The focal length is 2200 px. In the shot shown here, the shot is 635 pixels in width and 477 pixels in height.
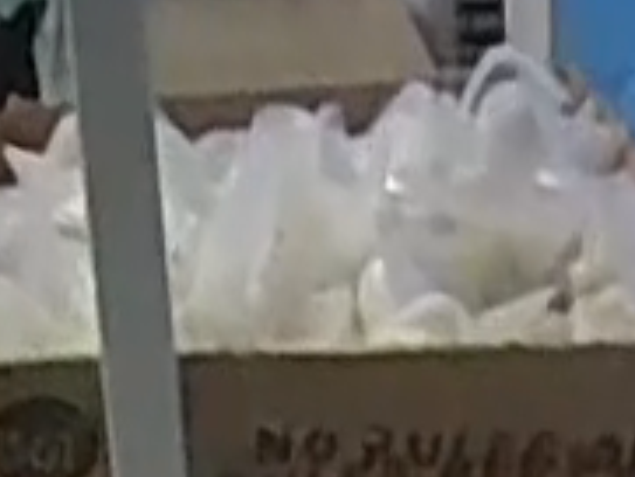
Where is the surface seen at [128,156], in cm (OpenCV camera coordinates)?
(-5.0, -2.2, 58.4)

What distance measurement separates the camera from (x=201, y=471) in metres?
0.67

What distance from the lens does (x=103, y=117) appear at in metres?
0.59

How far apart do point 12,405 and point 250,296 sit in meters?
0.13

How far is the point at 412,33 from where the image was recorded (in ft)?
5.47

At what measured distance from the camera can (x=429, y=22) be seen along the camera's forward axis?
165.8 centimetres

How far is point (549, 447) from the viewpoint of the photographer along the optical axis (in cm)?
66.5

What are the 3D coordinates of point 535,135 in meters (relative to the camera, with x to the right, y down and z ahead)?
(0.083, -0.039, 0.855)

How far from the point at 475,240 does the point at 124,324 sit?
21.6cm

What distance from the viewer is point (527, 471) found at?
2.187 ft

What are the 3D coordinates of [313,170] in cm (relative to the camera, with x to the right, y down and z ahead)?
(-0.1, -2.5, 82.0)

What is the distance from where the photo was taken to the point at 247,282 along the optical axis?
76.3 cm

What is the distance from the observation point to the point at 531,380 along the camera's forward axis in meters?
0.65

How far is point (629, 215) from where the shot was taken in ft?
2.59
